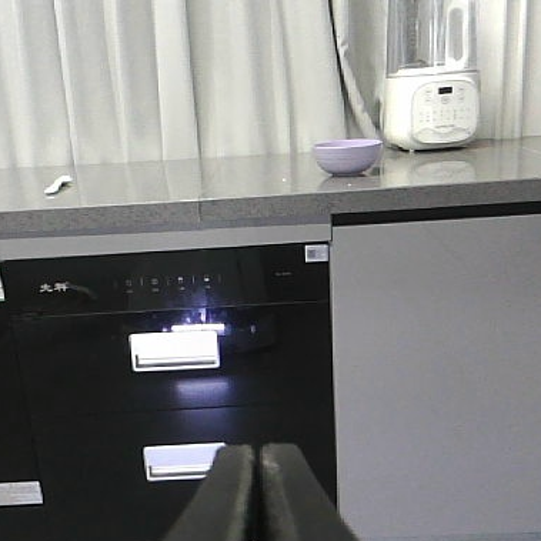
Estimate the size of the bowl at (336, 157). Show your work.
Physical size ≈ 12.4 cm
Edge pixels: (314, 157), (378, 157)
Size in pixels = 378 - 314 = 64 px
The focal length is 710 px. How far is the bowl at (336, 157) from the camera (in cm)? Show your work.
Distance = focal length * physical size / size in pixels = 710 * 12.4 / 64 = 137.6 cm
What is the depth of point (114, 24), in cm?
171.6
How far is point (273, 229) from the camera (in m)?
1.235
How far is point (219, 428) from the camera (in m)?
1.371
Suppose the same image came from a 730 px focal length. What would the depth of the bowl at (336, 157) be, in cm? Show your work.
Distance = focal length * physical size / size in pixels = 730 * 12.4 / 64 = 141.4 cm
